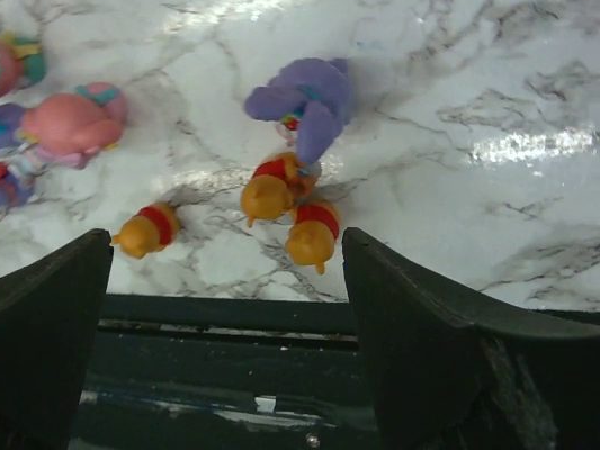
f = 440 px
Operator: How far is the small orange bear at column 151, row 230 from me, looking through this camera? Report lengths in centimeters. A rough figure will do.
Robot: 27 centimeters
